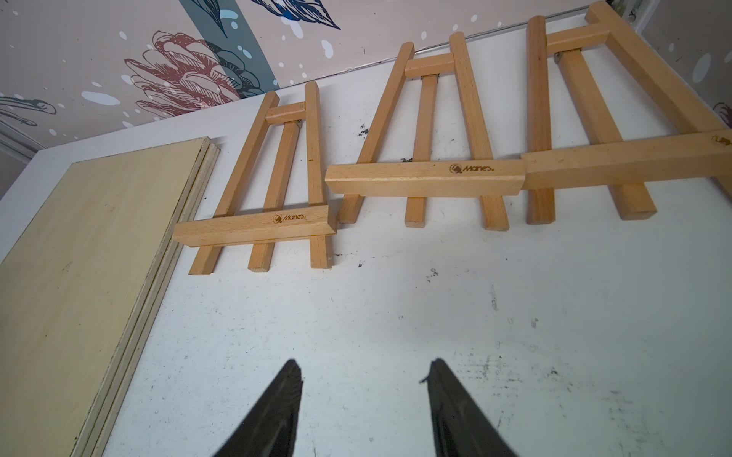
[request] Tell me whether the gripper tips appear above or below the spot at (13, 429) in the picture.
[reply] above
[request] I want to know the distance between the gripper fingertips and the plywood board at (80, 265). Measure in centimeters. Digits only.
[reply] 44.9
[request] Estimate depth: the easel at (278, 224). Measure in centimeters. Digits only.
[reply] 26.3
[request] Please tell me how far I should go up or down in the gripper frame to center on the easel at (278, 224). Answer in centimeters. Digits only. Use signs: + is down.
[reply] 2.9
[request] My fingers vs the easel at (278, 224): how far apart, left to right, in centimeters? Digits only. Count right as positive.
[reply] -9.0
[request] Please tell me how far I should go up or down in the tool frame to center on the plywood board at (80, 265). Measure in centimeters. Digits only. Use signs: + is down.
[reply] 10.8
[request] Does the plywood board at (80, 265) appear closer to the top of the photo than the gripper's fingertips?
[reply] yes
